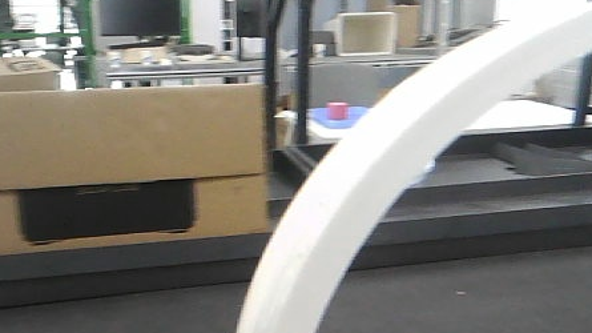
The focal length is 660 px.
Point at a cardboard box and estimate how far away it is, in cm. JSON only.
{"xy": [95, 168], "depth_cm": 85.2}
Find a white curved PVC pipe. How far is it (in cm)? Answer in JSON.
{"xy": [399, 148], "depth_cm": 9.1}
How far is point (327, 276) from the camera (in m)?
0.09
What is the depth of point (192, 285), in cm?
94.8
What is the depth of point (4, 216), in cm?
84.4
